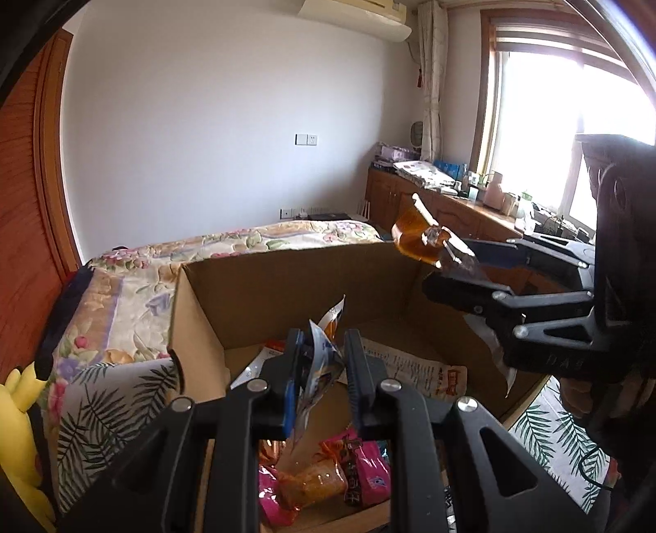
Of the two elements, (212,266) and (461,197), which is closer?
(212,266)

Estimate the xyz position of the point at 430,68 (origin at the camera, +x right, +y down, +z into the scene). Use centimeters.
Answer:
(81.6, -158.6, 134.9)

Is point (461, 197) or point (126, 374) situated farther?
point (461, 197)

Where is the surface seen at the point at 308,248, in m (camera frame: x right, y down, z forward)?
(-0.018, -0.024, 0.259)

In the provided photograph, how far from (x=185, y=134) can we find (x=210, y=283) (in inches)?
67.03

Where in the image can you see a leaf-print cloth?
(111, 401)

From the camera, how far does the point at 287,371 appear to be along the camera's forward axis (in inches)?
3.50

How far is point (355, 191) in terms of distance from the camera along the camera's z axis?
215.0 cm

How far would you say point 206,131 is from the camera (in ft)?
4.614

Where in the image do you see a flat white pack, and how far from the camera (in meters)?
[415,368], 0.270 meters

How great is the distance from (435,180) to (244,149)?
4.454 feet

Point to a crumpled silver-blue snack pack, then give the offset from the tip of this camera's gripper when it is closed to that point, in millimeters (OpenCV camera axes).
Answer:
(317,373), offset (-3, 12, -22)

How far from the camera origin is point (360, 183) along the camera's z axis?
212.0 centimetres

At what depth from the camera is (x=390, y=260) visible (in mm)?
309

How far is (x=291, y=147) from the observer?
1.730m

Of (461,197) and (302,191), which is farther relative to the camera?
(302,191)

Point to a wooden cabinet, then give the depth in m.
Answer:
(452, 208), 1.364 m

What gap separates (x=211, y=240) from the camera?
1.065 meters

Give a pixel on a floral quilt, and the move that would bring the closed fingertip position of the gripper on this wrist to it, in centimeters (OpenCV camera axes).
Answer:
(134, 282), offset (-70.2, 0.5, 59.8)

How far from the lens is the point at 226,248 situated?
101.7 centimetres

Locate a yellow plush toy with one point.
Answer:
(16, 410)

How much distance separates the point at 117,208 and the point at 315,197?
1.625 m

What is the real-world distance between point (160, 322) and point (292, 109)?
1.662 meters
